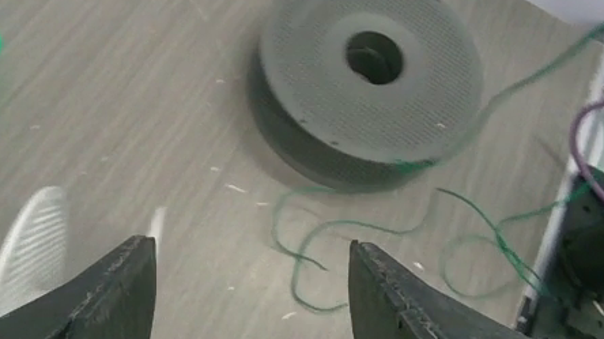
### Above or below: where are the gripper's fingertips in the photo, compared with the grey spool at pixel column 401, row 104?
below

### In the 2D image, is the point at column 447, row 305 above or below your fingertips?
below

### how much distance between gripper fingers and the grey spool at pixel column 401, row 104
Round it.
0.37m

